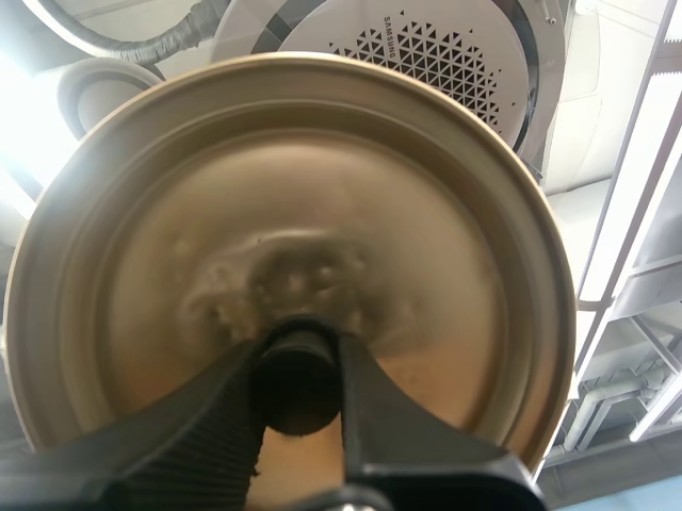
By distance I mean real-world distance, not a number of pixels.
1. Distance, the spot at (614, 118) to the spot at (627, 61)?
My estimate is 261 mm.
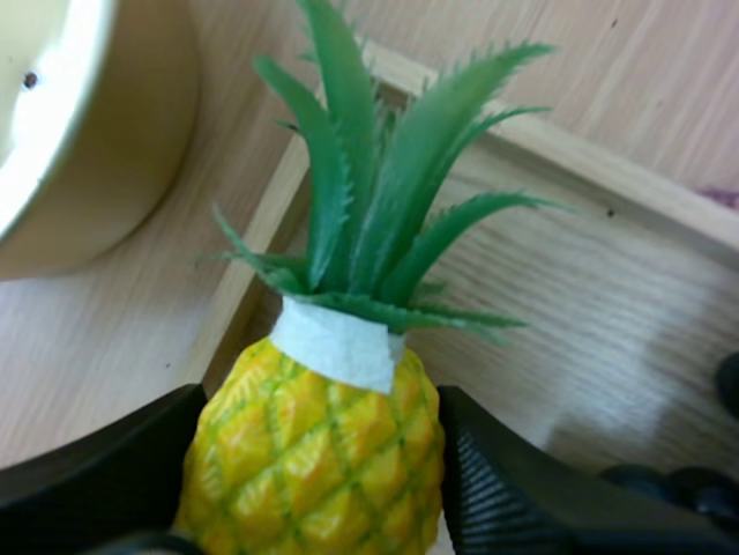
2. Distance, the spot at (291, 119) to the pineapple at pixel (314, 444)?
My estimate is 110 mm.
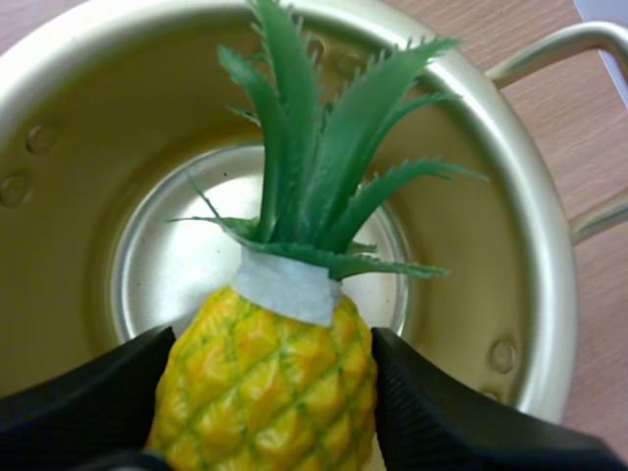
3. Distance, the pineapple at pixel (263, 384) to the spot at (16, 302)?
My estimate is 85 mm.
